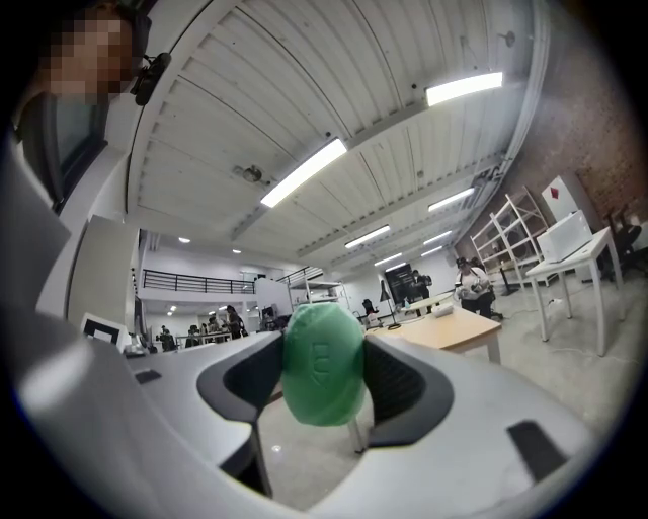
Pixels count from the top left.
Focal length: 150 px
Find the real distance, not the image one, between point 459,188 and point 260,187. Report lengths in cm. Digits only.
463.3
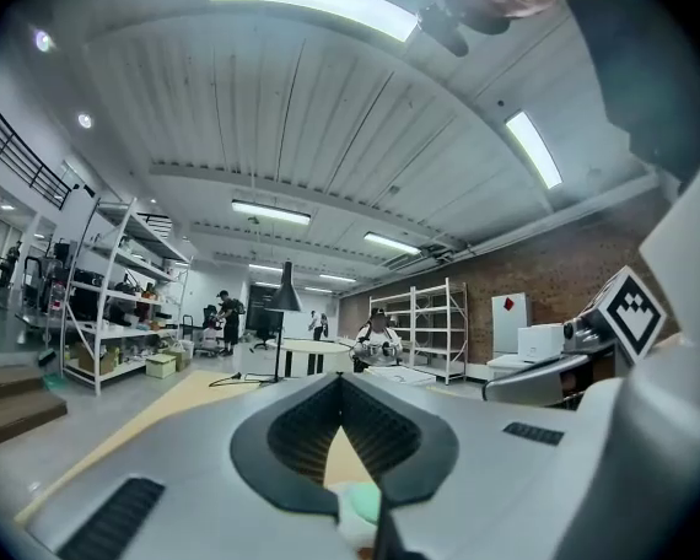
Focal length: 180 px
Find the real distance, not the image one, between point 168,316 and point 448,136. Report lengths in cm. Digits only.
476.0
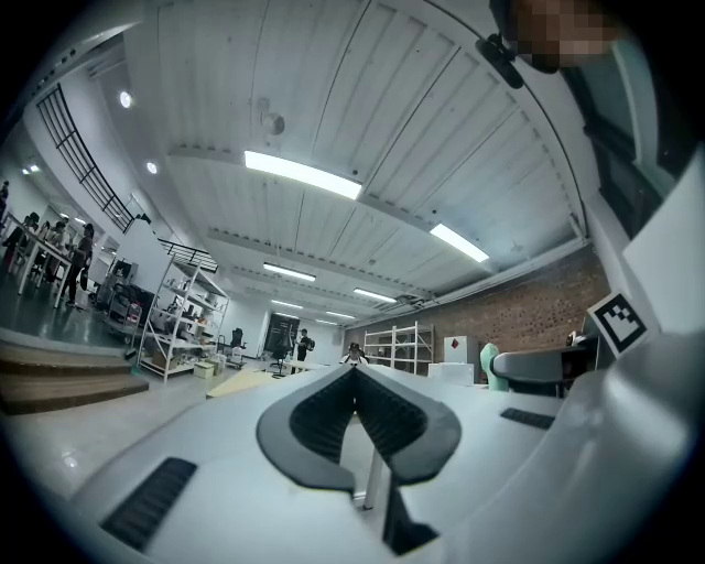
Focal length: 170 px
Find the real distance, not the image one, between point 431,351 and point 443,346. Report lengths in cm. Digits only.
37.7
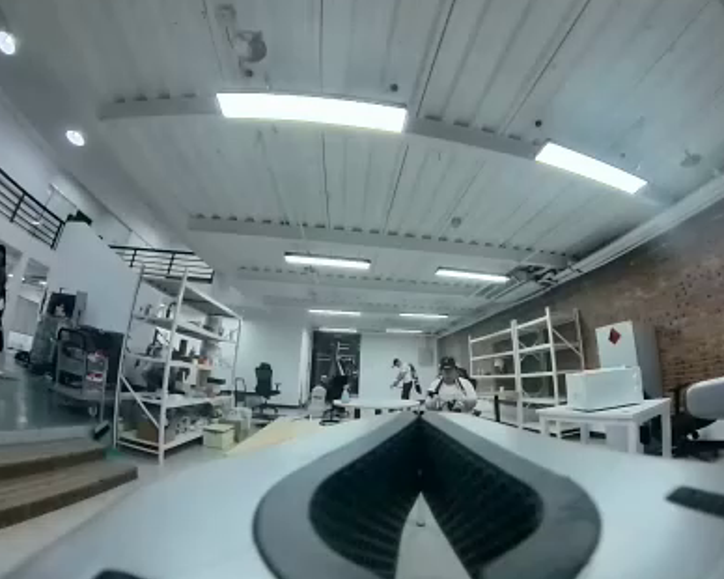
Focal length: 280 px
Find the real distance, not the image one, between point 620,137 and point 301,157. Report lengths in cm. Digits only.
300.4
